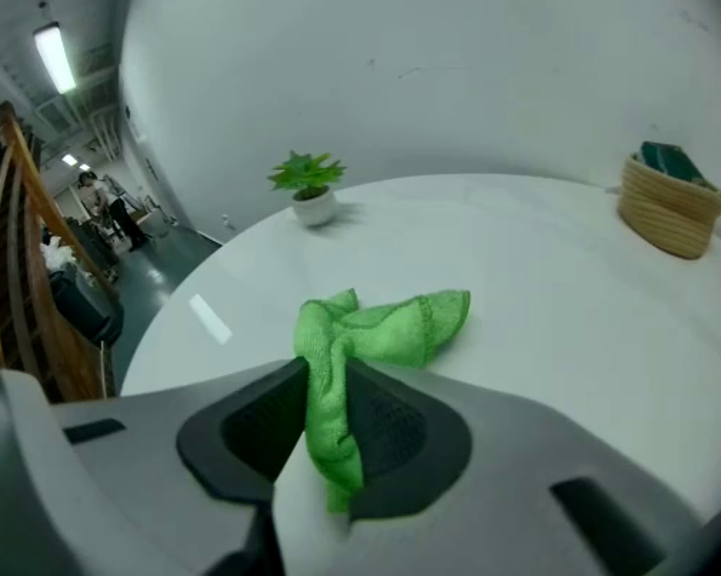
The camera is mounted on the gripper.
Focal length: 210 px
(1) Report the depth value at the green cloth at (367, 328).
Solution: 0.124 metres
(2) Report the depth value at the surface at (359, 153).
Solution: 0.454 metres
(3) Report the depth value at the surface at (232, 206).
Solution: 1.058 metres
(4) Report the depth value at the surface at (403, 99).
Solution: 0.318 metres
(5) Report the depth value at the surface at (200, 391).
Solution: 0.061 metres
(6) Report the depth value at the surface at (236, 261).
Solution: 0.257 metres
